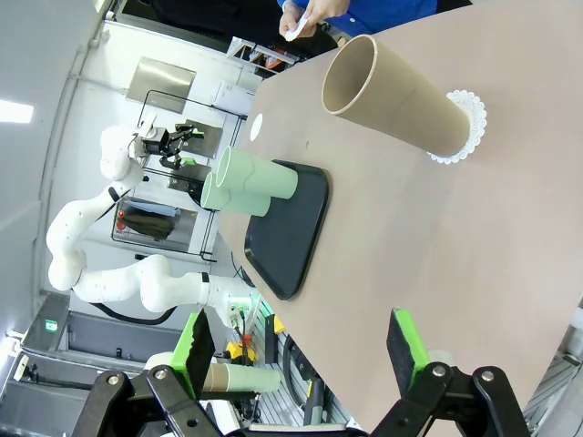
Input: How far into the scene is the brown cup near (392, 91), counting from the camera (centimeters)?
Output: 26.8 cm
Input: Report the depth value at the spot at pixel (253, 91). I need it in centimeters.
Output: 427.9 cm
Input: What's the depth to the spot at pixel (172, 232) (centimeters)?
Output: 429.2 cm
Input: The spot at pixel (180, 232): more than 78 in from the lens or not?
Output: Yes
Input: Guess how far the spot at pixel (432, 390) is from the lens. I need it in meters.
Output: 0.083 m
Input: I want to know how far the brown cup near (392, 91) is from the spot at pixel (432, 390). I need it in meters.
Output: 0.253 m
